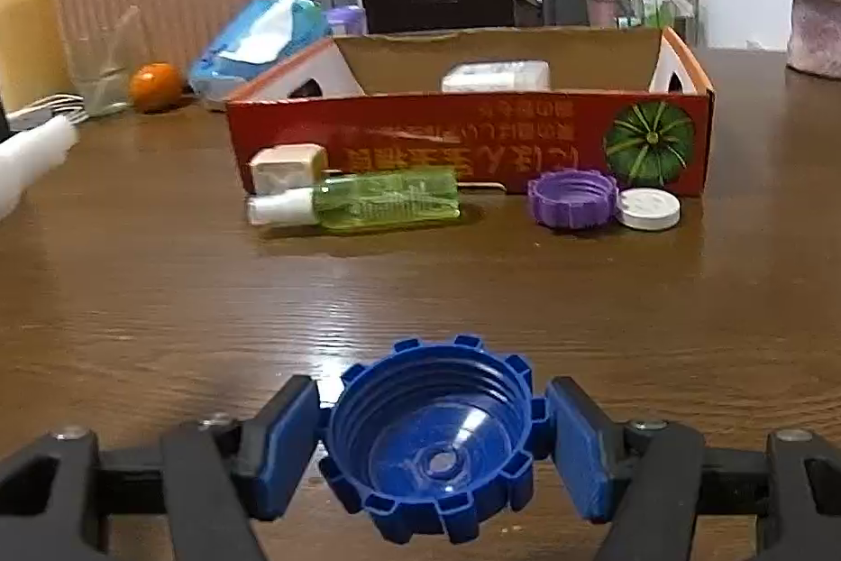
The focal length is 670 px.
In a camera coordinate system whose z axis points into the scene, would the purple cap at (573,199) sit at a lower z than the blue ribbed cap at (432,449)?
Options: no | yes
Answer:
no
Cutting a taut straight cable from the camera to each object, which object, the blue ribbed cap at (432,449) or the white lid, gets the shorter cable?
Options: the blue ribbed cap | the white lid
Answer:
the blue ribbed cap
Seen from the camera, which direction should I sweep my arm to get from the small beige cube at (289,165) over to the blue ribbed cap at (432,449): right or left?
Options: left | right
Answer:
right
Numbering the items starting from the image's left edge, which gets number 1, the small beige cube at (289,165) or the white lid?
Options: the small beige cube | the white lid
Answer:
the small beige cube
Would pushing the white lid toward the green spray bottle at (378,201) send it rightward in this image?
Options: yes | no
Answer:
no
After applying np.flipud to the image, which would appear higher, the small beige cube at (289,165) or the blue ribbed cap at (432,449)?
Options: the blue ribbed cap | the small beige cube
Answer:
the blue ribbed cap
